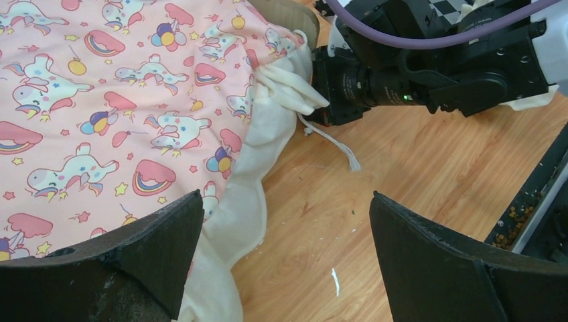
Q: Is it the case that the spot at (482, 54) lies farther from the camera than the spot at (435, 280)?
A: Yep
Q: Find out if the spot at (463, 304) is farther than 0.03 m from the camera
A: Yep
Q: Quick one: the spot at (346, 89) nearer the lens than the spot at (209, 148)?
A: Nope
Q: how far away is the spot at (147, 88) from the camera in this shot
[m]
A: 0.285
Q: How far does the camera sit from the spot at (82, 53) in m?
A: 0.275
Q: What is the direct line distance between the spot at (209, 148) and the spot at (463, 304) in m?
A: 0.229
